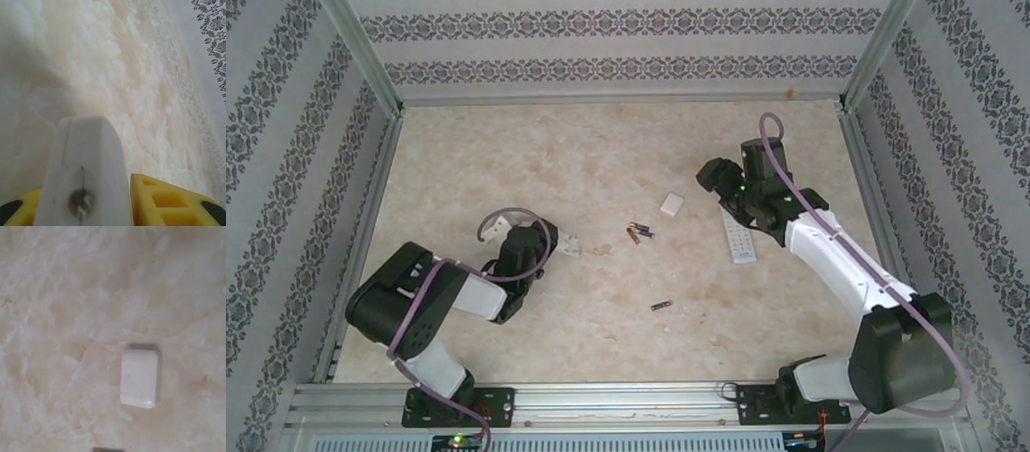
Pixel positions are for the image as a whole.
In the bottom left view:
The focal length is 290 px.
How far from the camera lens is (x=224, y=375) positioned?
22.4 cm

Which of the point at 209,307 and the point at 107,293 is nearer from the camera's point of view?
the point at 209,307

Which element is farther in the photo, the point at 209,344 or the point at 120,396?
the point at 120,396

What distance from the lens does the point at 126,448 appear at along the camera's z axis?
274 millimetres

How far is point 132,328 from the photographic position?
28.2cm

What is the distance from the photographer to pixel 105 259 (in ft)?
1.017

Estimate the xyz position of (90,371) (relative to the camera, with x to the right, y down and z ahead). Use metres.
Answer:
(-0.025, 0.036, 0.311)

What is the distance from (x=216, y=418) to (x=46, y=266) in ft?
0.894

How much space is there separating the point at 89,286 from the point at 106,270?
28 millimetres

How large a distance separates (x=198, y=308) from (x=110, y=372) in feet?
0.356

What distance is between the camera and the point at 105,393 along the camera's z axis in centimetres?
29.6

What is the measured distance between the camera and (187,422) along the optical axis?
0.239 metres

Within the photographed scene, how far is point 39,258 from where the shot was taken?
15.01 inches

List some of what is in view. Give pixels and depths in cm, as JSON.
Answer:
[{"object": "small white cover", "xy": [140, 376], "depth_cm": 26.0}]

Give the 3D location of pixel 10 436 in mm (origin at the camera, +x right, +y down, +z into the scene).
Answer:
(-147, 140, 394)

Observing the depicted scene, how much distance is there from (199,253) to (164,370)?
0.104 metres

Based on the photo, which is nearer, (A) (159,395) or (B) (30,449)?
(A) (159,395)

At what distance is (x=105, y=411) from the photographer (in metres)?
0.294
